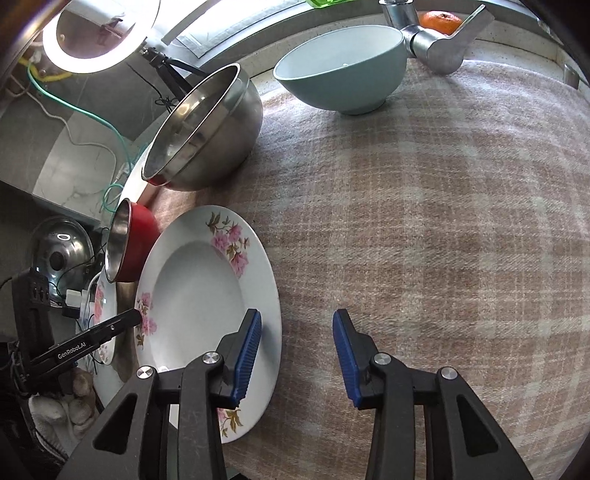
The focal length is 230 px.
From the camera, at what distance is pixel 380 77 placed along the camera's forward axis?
10.7 cm

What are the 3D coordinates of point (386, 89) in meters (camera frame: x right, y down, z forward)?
(0.063, -0.117, 0.119)

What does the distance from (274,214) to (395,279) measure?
0.10m

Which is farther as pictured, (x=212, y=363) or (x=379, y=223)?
(x=379, y=223)

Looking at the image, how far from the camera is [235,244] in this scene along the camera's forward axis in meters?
0.15

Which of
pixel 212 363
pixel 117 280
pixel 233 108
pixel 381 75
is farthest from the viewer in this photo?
pixel 117 280

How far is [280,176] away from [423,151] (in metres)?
0.12

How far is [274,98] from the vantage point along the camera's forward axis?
0.22m

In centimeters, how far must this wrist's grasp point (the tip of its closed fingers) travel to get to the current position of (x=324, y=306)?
2.1

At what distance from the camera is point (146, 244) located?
0.744ft

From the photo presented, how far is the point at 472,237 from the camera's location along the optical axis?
10.4 centimetres

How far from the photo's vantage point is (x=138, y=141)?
554 millimetres

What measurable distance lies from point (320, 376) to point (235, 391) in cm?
7.8

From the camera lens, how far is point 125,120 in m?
0.45

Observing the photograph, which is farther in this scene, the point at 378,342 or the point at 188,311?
the point at 188,311

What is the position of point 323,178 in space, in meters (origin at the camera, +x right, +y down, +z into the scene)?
(0.020, -0.058, 0.162)

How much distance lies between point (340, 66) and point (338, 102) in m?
0.06

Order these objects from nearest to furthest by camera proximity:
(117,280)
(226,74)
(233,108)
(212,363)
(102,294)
(212,363) → (233,108) → (226,74) → (117,280) → (102,294)

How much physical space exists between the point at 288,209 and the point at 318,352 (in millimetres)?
104

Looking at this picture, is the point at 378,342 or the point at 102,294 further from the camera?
the point at 102,294

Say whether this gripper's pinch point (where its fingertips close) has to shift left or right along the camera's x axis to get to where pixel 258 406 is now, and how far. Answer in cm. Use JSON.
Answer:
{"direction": "left", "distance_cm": 2.3}

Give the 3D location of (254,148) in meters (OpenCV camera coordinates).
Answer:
(-0.042, -0.109, 0.208)

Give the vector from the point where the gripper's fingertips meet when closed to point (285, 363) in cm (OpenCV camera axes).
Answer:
(-0.9, 3.6, 1.3)

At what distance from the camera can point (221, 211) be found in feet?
0.56

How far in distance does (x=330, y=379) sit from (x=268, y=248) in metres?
0.10

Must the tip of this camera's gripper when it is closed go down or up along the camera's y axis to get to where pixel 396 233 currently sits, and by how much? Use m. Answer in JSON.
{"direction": "up", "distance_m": 0.050}

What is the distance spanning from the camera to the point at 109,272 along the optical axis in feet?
0.78
